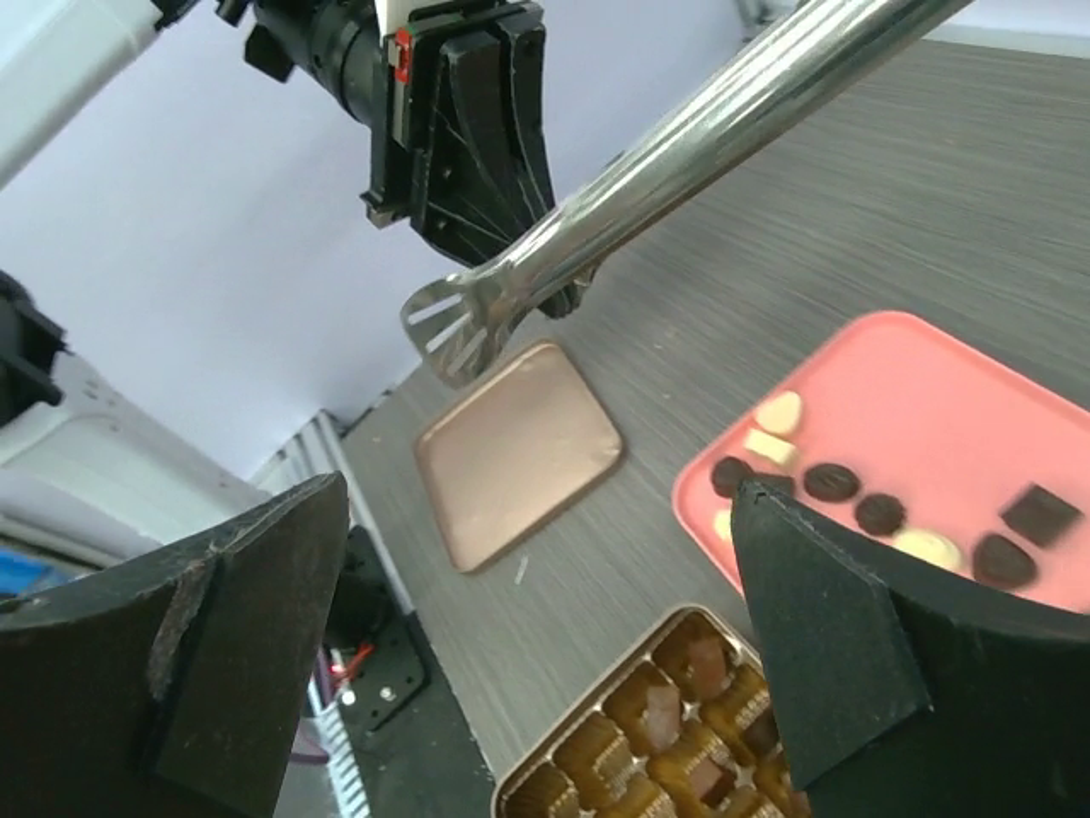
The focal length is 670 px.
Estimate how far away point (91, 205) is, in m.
0.607
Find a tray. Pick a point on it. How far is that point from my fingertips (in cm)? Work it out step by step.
Where the fingertips would meet: at (535, 488), depth ≈ 14.9 cm
Tray: at (944, 430), depth ≈ 42.5 cm
Ahead = object depth − fingertip depth = 42.5 − 14.9 = 27.6 cm
Right of the fingertips ≈ 25.7 cm
Down from the fingertips ≈ -0.4 cm
Total distance = √(ahead² + right² + down²) = √(27.6² + 25.7² + (-0.4)²) = 37.7 cm
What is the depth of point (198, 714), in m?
0.086
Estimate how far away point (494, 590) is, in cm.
55.1
